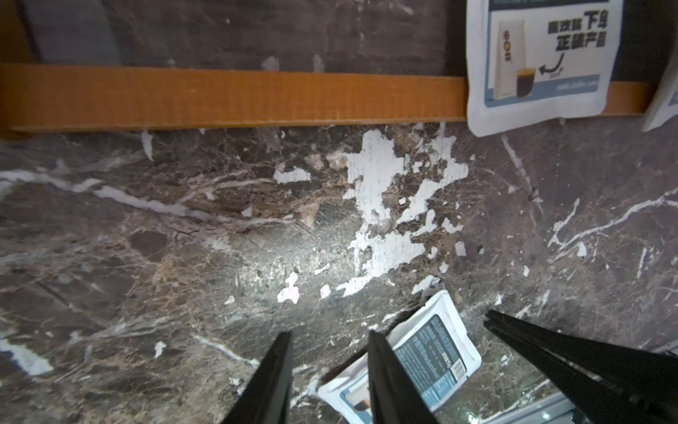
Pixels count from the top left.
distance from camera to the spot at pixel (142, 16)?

I'd estimate 99 millimeters.

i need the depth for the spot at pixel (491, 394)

The depth is 249 millimeters.

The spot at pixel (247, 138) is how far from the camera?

Looks like 123 millimeters.

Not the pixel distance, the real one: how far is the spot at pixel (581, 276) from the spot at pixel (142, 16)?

I'd say 387 millimeters.

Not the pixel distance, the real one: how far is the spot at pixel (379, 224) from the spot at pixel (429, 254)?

Estimated: 50 millimeters.

